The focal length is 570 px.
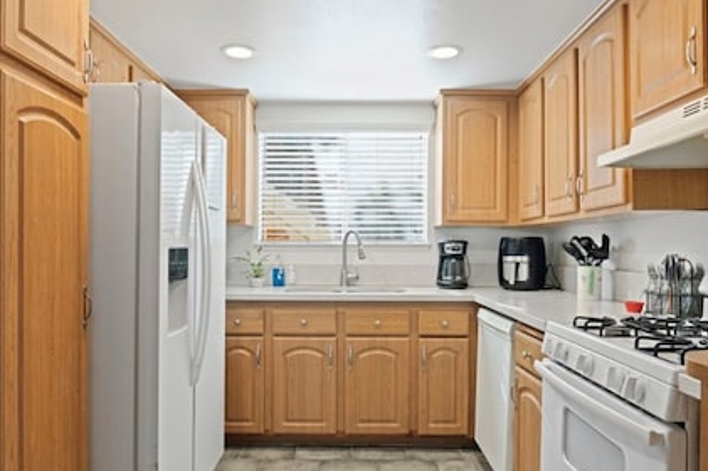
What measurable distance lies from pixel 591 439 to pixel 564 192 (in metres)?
1.52

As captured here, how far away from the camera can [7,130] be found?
1.44 meters

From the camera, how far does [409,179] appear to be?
4096mm

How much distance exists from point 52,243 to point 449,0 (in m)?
1.73

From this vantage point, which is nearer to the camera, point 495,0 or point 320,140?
point 495,0

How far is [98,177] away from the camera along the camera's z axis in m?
1.96

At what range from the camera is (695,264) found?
2219mm

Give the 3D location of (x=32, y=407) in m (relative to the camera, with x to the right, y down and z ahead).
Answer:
(-0.89, 0.48, 1.57)

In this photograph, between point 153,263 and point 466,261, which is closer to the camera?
point 153,263

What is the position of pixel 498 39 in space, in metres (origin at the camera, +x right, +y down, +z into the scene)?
(0.70, -0.95, 2.78)

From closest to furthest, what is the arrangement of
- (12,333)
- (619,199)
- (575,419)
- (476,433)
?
(12,333)
(575,419)
(619,199)
(476,433)

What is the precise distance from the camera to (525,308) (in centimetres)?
256

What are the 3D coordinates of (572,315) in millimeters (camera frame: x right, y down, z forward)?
(898, 329, 2340)

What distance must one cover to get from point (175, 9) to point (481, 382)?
2429 mm

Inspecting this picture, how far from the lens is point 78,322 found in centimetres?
184

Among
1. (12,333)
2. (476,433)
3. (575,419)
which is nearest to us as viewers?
(12,333)

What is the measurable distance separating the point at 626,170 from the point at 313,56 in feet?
5.42

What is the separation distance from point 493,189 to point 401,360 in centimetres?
126

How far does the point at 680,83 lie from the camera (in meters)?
1.85

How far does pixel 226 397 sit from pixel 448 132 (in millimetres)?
2156

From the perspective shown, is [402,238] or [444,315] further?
[402,238]

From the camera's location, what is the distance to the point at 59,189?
5.61ft

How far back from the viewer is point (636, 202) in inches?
85.2
